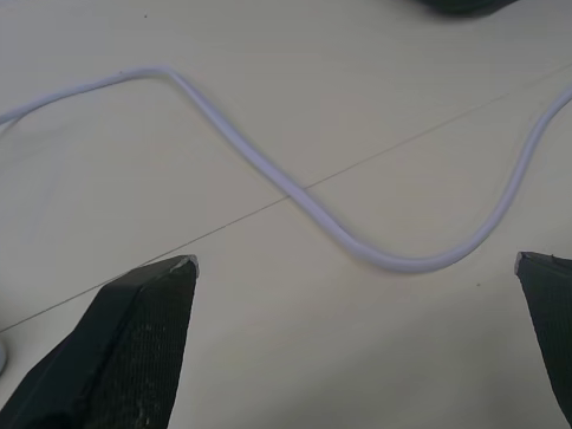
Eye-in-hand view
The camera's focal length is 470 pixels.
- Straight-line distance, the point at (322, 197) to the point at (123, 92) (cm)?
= 16.3
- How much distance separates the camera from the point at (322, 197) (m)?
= 0.190
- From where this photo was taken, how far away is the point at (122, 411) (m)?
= 0.066
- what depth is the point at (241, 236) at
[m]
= 0.192
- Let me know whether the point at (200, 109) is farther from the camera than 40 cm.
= no
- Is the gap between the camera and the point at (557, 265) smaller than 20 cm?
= yes
